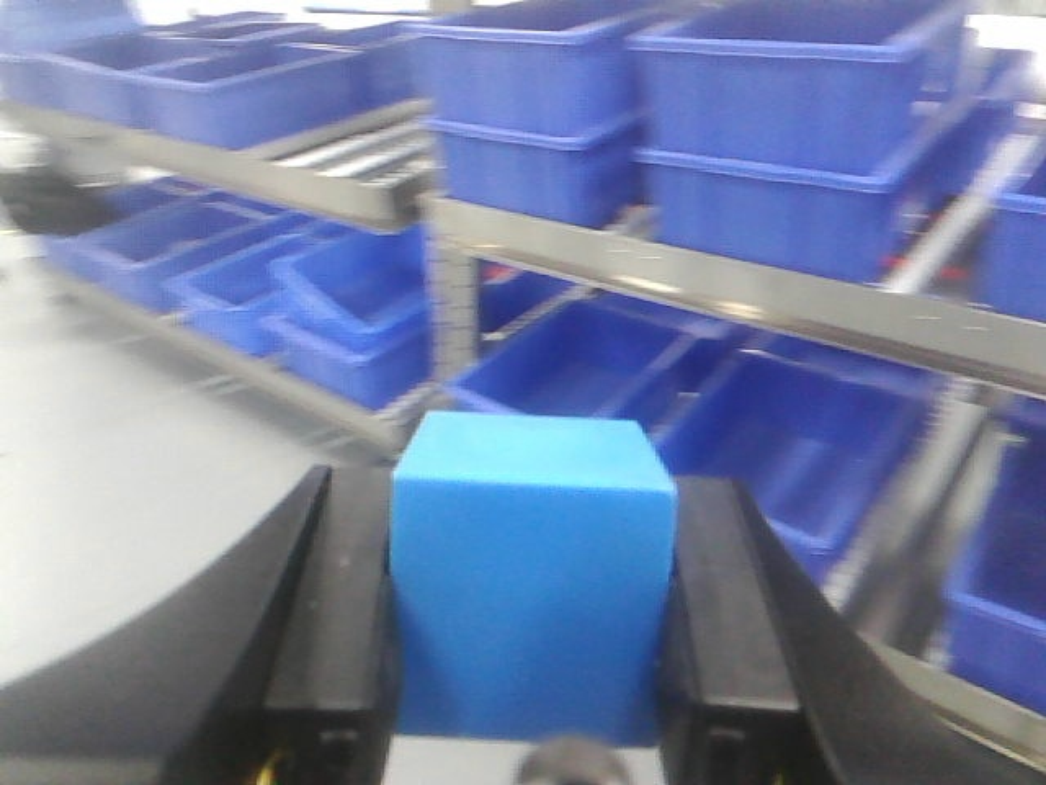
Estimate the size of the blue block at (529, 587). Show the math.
Actual size: about 4.2 cm
Opposite edges: (522, 738), (538, 418)
Size in pixels = sqrt((538 - 522)^2 + (738 - 418)^2) = 320 px
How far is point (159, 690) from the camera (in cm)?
6.5
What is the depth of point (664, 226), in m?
1.16
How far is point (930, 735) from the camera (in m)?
0.07
